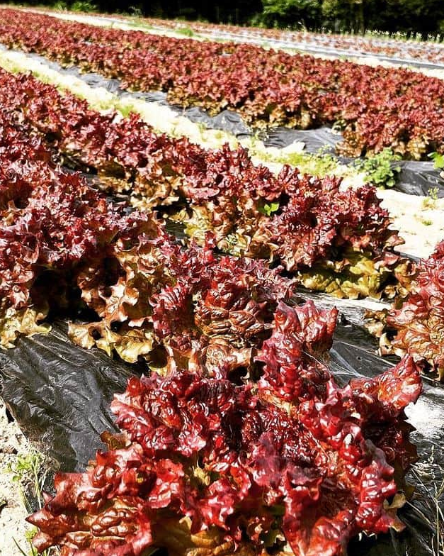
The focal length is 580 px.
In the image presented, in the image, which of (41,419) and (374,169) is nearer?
(41,419)

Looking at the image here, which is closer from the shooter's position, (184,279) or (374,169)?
(184,279)

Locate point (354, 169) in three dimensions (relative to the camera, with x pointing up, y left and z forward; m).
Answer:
(1.34, -1.62, 7.15)

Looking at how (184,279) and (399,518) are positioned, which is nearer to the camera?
(399,518)

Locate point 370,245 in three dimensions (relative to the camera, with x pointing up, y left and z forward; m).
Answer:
(0.23, -1.02, 4.05)

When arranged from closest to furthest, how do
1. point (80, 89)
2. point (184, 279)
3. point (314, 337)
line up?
1. point (314, 337)
2. point (184, 279)
3. point (80, 89)

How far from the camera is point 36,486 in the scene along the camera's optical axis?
219 centimetres

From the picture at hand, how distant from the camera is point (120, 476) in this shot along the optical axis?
179cm

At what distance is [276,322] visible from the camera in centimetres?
235

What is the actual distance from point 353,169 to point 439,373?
4598 millimetres

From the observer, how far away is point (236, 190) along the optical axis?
15.1 feet

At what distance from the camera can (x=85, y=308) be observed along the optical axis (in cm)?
347

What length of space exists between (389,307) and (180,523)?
2424mm

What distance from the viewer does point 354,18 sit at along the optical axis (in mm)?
38352

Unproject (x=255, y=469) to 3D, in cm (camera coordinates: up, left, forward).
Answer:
(-56, -10, 178)

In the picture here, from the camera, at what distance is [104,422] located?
2.56 m

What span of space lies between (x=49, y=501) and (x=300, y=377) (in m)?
0.91

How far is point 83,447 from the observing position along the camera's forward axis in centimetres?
244

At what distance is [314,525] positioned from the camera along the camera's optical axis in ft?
5.62

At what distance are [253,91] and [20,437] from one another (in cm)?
739

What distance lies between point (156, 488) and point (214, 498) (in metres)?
0.18

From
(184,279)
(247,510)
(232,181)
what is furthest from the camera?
(232,181)

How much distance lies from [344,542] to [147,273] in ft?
5.51
